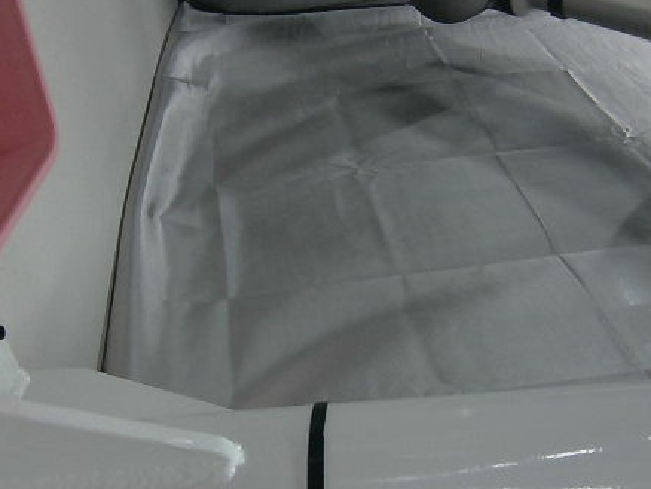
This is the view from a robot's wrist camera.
For this image, determine the depth of point (70, 256).
57.1 centimeters
Please tell me the depth of point (482, 167) as seen from the camera.
87.2 centimeters
what depth is point (213, 309) at
67.6 centimeters
Do you think point (561, 131) or point (262, 344) is closer to the camera?
point (262, 344)
In the actual world, point (482, 167) is how far from point (228, 147)?
32.5 centimeters
nearer the camera? point (228, 147) or point (500, 372)
point (500, 372)
